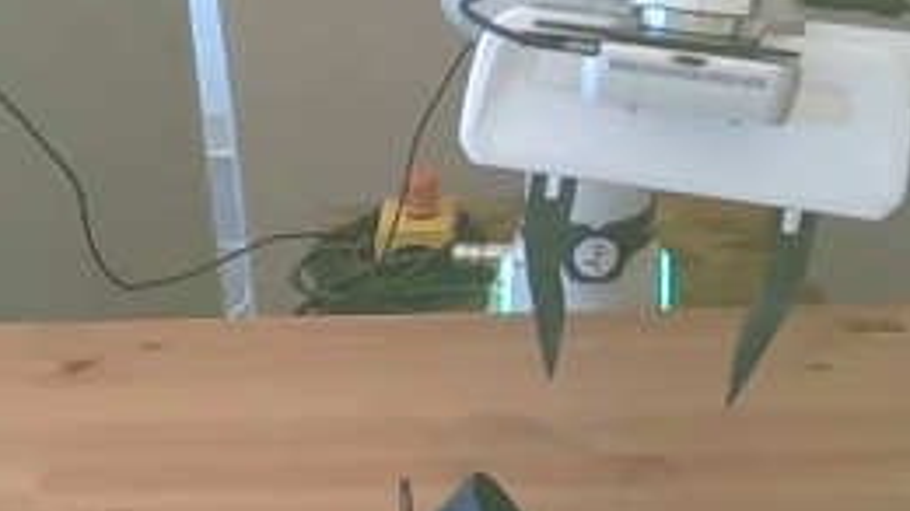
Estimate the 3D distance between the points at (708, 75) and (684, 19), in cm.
3.1
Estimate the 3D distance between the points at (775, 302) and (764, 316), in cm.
0.8
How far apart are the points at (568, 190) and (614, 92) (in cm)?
5.0
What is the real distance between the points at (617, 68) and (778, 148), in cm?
7.9
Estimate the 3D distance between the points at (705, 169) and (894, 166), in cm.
8.0
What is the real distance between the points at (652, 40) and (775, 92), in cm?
5.9
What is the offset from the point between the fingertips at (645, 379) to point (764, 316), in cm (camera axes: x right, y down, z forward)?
4.9, -2.8, -3.5
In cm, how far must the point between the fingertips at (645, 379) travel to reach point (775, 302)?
7.4
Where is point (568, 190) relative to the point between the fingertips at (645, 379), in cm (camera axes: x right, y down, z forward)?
-4.2, -8.7, -3.3
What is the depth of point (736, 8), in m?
0.568
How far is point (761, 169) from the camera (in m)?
0.609
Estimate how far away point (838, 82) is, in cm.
59.2
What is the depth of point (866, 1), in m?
0.588
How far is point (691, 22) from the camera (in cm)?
58.3
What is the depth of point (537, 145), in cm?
62.9
